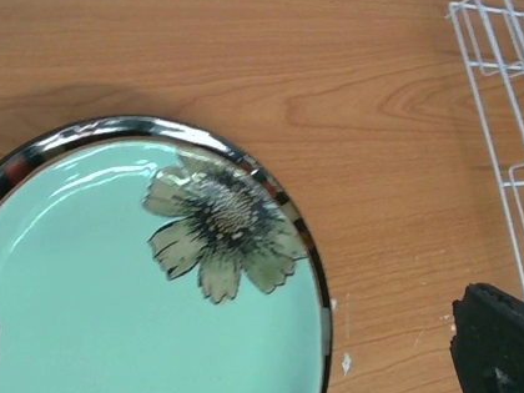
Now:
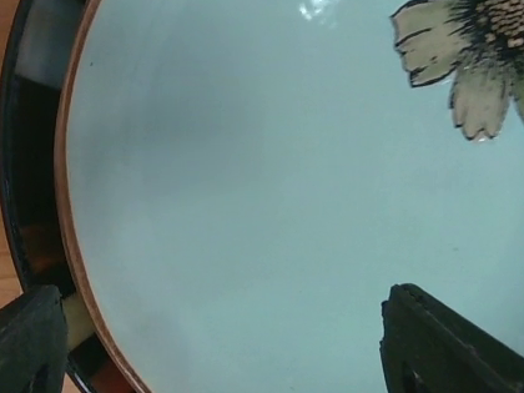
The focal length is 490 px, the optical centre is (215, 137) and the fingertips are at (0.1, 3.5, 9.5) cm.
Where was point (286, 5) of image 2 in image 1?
[75, 250]
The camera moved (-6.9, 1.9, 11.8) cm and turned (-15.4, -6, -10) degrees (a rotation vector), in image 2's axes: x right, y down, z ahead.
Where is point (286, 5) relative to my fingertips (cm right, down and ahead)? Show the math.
Match in image 1: (75, 250)
Lens distortion: small
Corrected for the turn = (75, 250) rotated by (15.4, 6, 10) degrees = (126, 95)
Parallax in x = 126 - 286 = -160 px
Pixels from centre = 126 - 215 = -89 px
Depth = (focal length * move right - pixels from centre * move ahead) / parallax = (490 * (-6.9) - (-89) * 11.8) / (-160) = (-3381 - (-1050.2)) / (-160) = -2330.8 / (-160) = 14.6 cm
Right of the camera = (x - centre x) * depth / focal length = (286 - 215) * 14.6 / 490 = 2.1 cm
Down from the camera = (y - centre y) * depth / focal length = (5 - 137) * 14.6 / 490 = -3.9 cm
From the fingertips = (right, down, depth) - fingertips = (2.1, -3.9, 14.6) - (0.1, 3.5, 9.5) = (2.0, -7.4, 5.1) cm
If I closed now, would that point be between the fingertips? no
